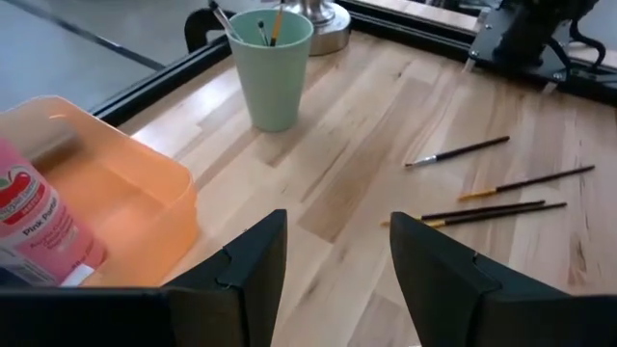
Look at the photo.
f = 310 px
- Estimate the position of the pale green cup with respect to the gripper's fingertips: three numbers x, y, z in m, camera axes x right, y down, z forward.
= (-0.045, -0.117, 0.171)
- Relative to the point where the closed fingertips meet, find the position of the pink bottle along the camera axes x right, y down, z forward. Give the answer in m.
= (-0.174, 0.024, 0.085)
